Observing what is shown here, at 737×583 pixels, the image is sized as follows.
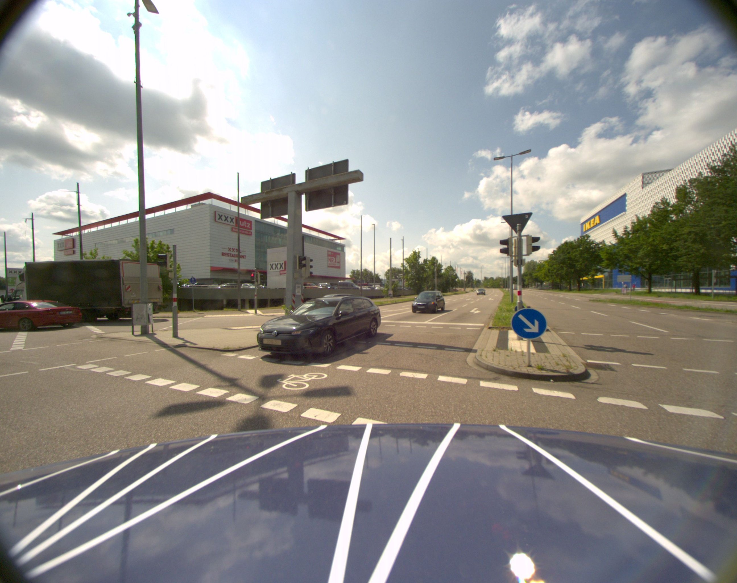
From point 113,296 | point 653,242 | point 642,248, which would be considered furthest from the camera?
point 642,248

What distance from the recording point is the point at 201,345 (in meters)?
8.88

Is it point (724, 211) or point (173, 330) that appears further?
point (724, 211)

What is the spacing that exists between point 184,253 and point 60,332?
265 ft

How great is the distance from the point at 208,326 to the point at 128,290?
5.77 metres

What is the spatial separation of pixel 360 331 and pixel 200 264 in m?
85.0

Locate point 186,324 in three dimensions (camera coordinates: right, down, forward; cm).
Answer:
(-1061, 175, 1499)

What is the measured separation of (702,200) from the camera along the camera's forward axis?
31.4m

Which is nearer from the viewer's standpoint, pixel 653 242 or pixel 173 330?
pixel 173 330

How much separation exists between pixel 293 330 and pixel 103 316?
17832 millimetres

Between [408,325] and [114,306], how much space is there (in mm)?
17191

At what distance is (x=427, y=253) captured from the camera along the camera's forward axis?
63.2 m

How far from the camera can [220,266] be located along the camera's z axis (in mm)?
76793

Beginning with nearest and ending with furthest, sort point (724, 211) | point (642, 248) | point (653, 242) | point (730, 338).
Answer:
point (730, 338) → point (724, 211) → point (653, 242) → point (642, 248)

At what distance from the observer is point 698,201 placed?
1246 inches

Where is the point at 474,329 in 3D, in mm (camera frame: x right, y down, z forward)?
(5197, 1727, 12813)

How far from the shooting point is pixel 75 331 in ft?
42.0

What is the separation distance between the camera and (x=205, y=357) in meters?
7.38

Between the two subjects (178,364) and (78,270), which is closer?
(178,364)

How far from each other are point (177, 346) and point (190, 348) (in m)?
0.83

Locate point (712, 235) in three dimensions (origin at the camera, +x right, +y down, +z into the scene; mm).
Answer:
(36273, -6201, 27407)

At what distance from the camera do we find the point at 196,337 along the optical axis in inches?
411

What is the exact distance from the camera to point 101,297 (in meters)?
15.2
